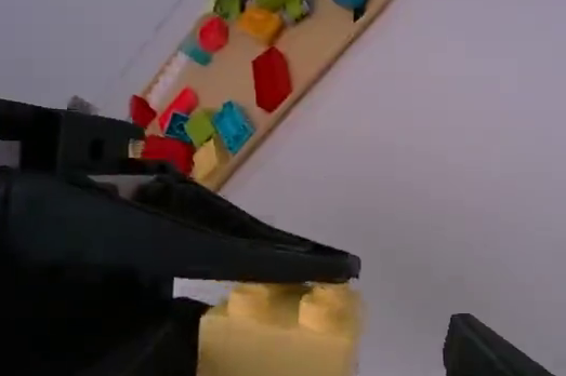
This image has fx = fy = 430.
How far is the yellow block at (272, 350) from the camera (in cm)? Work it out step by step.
Actual span ≈ 3.3 cm
Edge pixels: (198, 343), (357, 360)
Span in the image = √((357 − 198)² + (360 − 343)²) = 160 px
Distance = focal length × actual span / span in the image = 430 × 3.3 / 160 = 8.9 cm
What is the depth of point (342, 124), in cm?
38.5
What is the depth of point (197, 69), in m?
0.571
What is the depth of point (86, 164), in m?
0.140
